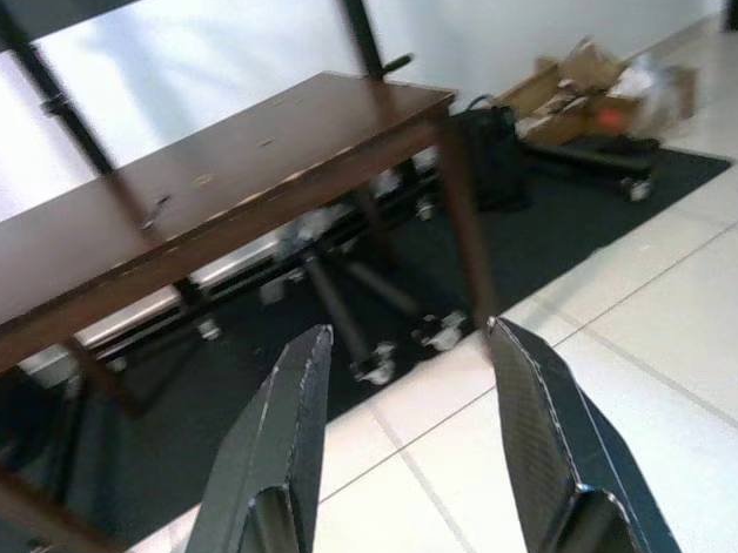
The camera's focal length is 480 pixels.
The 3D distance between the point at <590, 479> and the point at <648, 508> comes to 8 mm.
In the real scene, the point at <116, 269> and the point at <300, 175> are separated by 300 mm, point to point.
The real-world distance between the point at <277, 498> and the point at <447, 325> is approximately 1130 mm.
